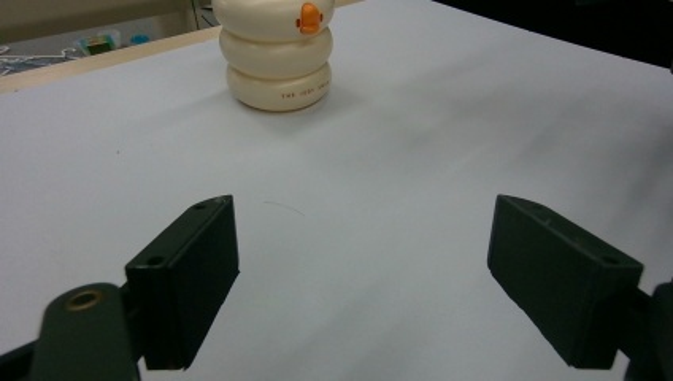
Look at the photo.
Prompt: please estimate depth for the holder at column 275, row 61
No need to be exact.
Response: Approximately 0.28 m

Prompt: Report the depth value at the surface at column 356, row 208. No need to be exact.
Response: Approximately 0.24 m

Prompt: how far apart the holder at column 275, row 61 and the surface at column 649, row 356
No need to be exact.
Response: Approximately 0.28 m

